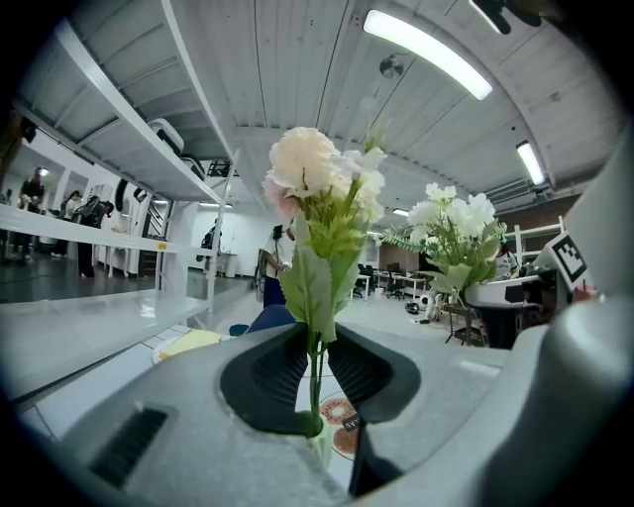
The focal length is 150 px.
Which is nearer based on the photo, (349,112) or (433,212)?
(433,212)

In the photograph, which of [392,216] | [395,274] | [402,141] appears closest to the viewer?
[402,141]

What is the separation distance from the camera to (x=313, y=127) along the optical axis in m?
1.79

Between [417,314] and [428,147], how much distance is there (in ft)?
11.70

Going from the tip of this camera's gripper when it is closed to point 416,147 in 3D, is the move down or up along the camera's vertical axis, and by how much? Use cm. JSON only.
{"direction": "up", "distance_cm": 168.3}

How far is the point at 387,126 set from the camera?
1520 millimetres

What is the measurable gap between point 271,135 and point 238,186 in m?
2.34

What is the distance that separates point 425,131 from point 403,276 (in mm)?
4467

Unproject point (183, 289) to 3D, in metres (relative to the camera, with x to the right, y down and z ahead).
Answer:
(-1.362, 0.406, 1.210)

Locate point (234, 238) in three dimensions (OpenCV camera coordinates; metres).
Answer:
(-2.523, -0.370, 4.241)

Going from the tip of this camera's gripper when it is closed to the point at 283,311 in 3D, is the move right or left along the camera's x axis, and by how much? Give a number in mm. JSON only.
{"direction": "left", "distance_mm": 152}

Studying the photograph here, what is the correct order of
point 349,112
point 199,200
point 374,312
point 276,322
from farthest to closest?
point 374,312, point 349,112, point 199,200, point 276,322

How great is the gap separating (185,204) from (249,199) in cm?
351.9

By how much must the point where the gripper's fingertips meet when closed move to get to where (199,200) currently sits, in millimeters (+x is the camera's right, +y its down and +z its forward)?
(-988, -471, 922)

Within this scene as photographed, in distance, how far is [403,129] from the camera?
156.1 cm

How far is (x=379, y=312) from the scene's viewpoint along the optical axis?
10.680 feet

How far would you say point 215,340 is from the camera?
297 millimetres

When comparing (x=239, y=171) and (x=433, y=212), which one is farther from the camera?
(x=239, y=171)

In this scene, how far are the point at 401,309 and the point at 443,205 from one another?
419.7cm

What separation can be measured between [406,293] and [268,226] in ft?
17.59

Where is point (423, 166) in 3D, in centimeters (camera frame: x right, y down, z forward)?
(197.0, -154.2, 220.2)

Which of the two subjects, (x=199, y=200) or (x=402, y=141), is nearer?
(x=199, y=200)

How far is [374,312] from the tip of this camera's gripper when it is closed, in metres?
3.72

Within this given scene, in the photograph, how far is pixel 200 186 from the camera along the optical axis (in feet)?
2.56

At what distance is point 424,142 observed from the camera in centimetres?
166.7

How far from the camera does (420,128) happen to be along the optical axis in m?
1.45

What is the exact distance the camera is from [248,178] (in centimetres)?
280.4
